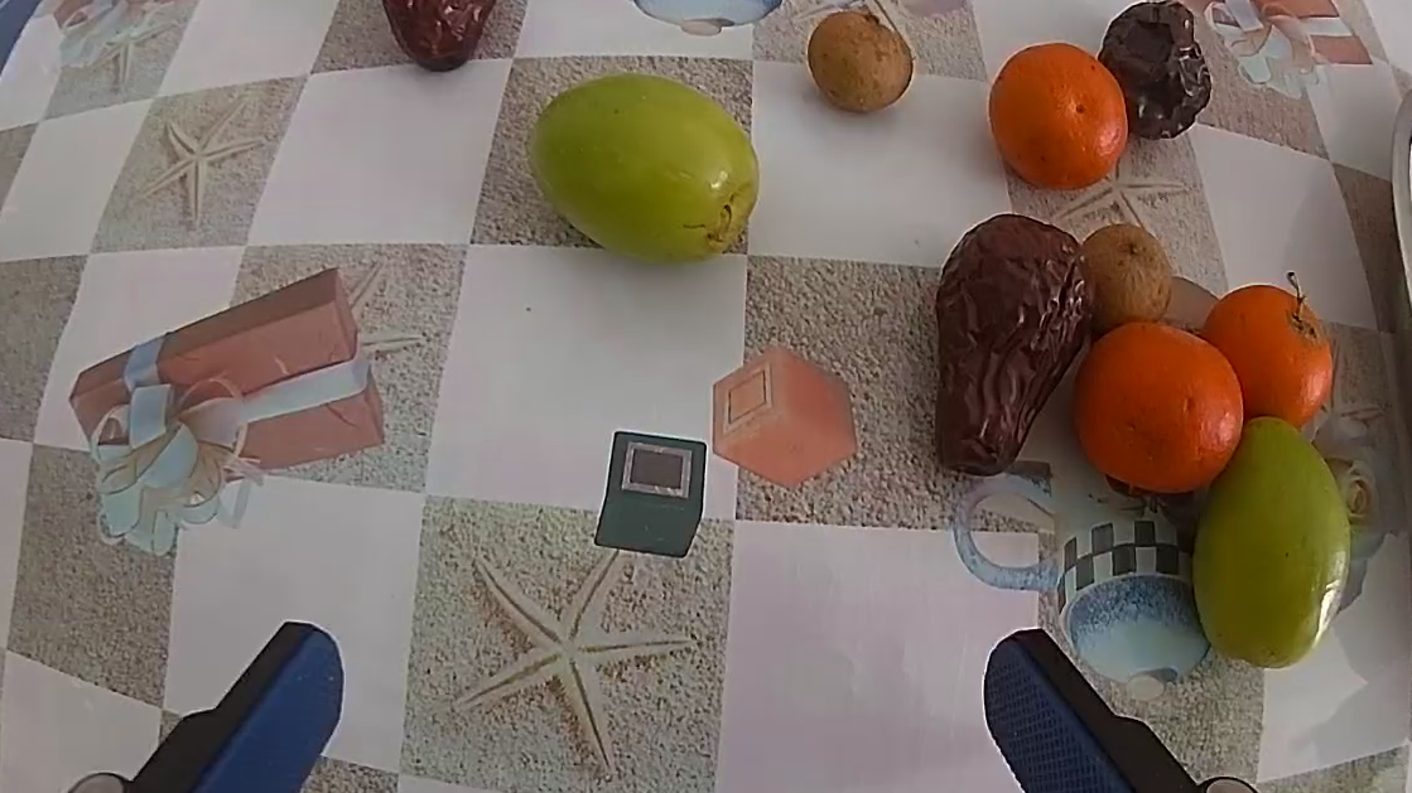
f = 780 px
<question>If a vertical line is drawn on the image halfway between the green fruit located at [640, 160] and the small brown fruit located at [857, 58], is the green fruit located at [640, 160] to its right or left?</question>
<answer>left</answer>
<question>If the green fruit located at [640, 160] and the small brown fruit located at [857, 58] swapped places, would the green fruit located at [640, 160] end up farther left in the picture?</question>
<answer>no</answer>
